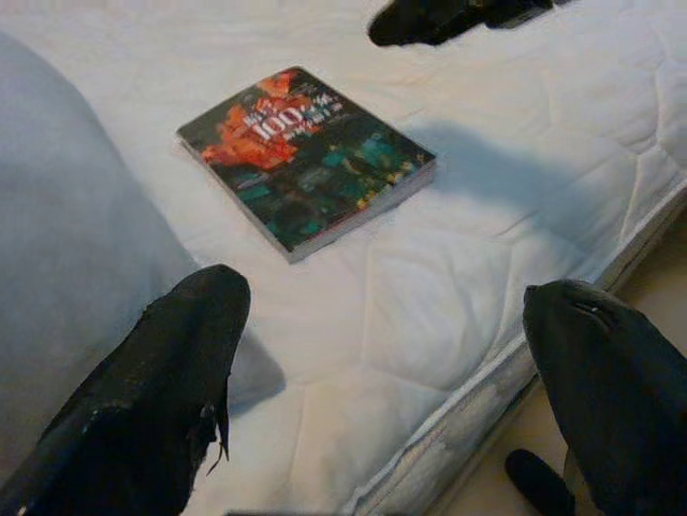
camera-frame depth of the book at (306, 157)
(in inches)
Estimated at 15 in.
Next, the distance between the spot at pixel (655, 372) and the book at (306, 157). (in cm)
Close to 34 cm.
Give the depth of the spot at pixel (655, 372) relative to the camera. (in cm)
It's 6 cm away.
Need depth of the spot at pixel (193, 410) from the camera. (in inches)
Close to 3 in.
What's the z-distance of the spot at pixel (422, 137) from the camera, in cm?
I'd say 40 cm.
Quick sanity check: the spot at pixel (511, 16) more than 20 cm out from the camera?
Yes
